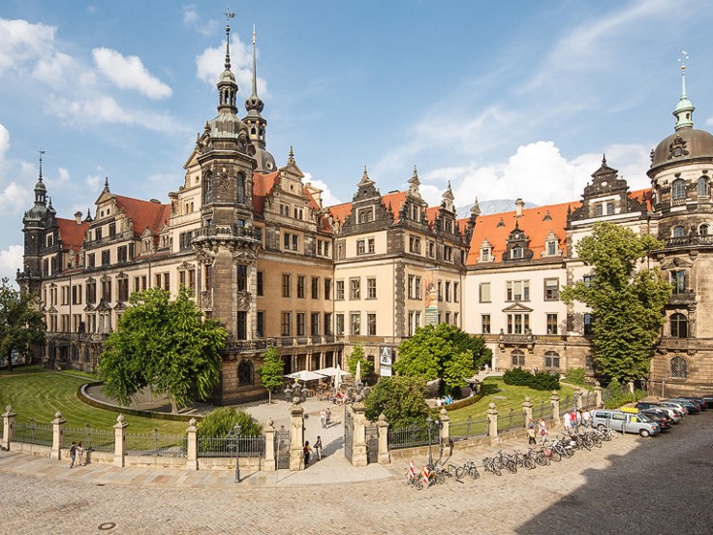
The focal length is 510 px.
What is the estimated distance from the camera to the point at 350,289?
52.7 meters

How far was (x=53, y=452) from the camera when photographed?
26900 millimetres

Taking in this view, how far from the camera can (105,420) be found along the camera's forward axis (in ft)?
118

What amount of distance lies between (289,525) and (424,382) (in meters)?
13.9

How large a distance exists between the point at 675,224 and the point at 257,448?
41137 mm

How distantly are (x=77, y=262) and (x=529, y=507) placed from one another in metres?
66.5

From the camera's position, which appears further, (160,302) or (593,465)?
(160,302)

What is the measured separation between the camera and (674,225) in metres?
45.2

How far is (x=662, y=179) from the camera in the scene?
46065 mm

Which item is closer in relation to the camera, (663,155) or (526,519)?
(526,519)

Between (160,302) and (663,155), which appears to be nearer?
(160,302)

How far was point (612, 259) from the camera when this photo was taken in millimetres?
41495

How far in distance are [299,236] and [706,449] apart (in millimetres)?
36060

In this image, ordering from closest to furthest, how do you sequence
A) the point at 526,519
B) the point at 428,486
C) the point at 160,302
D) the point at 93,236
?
the point at 526,519 → the point at 428,486 → the point at 160,302 → the point at 93,236

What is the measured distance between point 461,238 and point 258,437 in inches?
1604

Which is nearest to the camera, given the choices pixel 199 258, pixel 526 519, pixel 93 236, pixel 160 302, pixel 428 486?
pixel 526 519

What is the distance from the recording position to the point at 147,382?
35456 mm

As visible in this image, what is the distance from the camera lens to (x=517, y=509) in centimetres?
1969

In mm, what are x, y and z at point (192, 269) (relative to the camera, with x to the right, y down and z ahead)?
(-15194, 221, 47896)

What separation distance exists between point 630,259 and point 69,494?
137 ft

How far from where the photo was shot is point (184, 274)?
49.3 m

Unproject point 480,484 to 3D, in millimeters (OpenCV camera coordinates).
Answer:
(5576, 9684, 22715)

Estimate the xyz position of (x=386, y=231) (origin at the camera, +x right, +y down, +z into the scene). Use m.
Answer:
(2.93, -3.59, 50.34)
